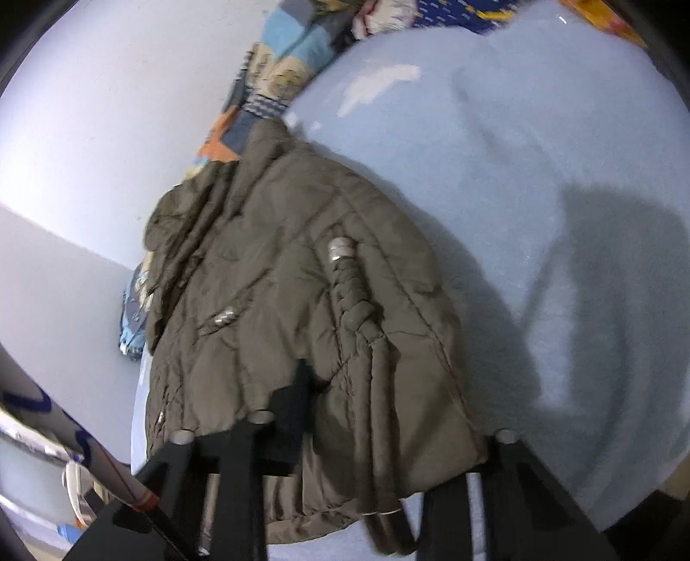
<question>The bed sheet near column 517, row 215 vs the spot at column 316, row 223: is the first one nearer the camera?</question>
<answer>yes</answer>
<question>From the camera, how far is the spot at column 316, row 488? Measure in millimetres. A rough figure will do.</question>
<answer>Maybe 80 mm.</answer>
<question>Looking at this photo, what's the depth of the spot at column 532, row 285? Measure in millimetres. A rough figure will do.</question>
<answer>It's about 84 mm away.</answer>
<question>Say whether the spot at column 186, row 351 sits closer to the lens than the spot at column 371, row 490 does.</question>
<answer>no</answer>
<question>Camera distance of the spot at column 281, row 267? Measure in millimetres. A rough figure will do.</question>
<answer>Somewhere near 150 mm.</answer>
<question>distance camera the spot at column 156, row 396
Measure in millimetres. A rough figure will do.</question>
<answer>It's about 321 mm away.</answer>
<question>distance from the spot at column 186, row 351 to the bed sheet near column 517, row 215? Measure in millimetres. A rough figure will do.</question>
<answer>The distance is about 307 mm.</answer>
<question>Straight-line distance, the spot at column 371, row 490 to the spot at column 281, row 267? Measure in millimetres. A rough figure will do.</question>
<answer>Straight line: 123 mm.</answer>
